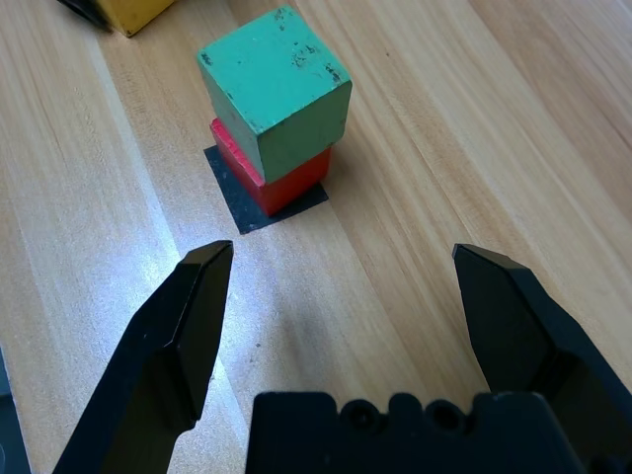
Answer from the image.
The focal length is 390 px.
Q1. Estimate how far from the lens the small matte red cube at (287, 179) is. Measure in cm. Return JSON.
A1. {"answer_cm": 17.7}

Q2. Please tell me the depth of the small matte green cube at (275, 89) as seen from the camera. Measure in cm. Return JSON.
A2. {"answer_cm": 13.4}

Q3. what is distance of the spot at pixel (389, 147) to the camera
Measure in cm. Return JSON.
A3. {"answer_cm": 21.7}

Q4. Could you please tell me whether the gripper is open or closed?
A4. Open

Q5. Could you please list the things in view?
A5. Blocks, a flat square, gripper jaws, wooden surface

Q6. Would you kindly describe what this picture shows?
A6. A black gripper is held over a light wooden surface where a green block sits on a red one above a flat black square, with part of a yellow block near the top edge.

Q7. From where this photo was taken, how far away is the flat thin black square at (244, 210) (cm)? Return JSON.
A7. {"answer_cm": 20.4}

